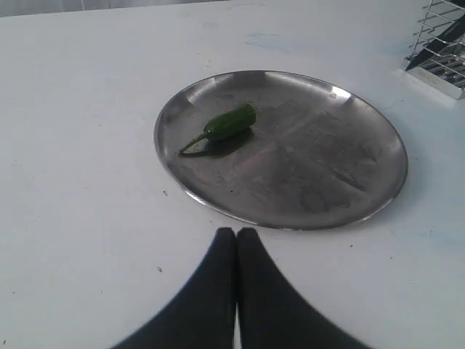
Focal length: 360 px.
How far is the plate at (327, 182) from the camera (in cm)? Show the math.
Actual size: about 25.2 cm
Opposite edges: (154, 137), (407, 162)
Size in the image = sqrt((407 - 154)^2 + (162 - 137)^2) = 254 px
Distance from the camera = focal length * actual size / size in the image = 360 * 25.2 / 254 = 35.7 cm
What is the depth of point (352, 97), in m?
0.436
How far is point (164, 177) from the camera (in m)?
0.328
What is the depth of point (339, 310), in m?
0.240
